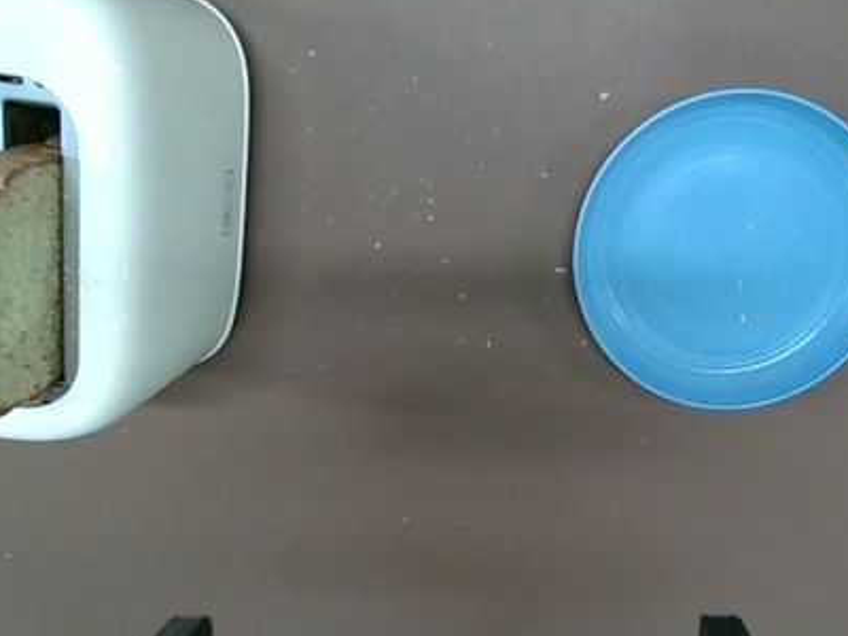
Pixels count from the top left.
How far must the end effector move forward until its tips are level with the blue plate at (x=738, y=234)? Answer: Around 359 mm.
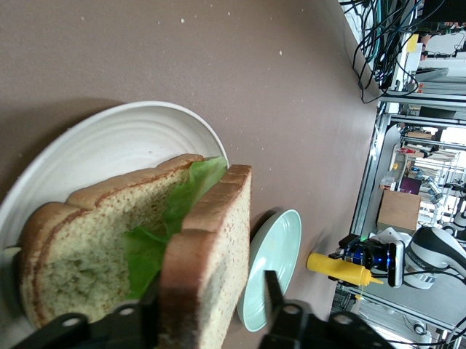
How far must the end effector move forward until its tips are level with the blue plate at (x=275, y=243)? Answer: Around 320 mm.
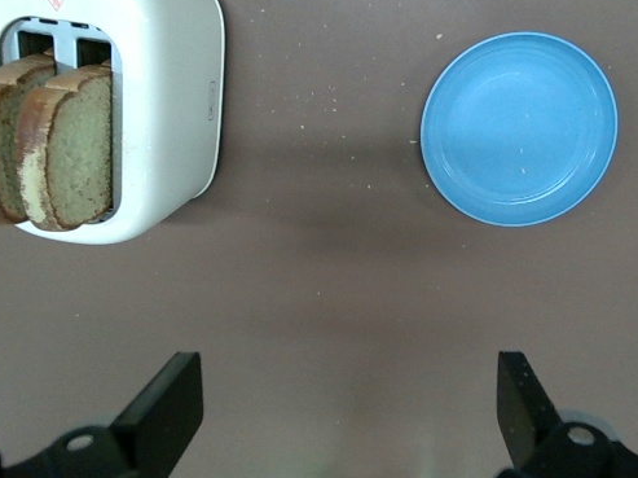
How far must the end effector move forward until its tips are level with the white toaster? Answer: Around 195 mm.
